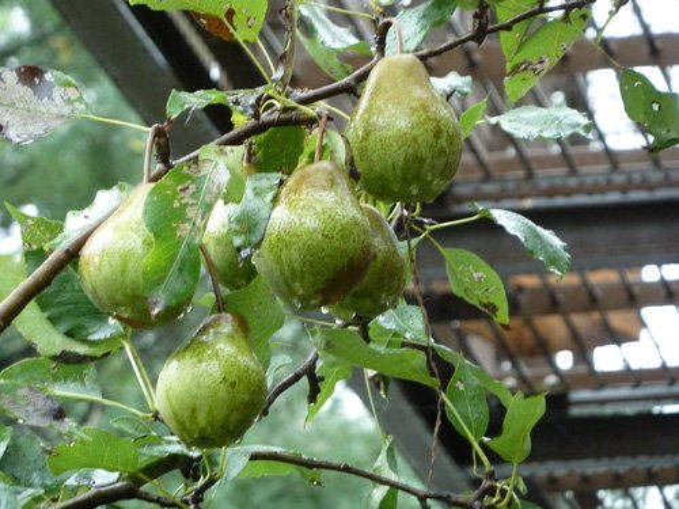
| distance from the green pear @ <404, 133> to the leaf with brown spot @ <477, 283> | 35.0 cm |
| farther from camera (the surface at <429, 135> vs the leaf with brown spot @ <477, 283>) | the leaf with brown spot @ <477, 283> |
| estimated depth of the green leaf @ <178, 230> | 109.6 cm |
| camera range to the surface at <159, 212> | 109.8 cm |
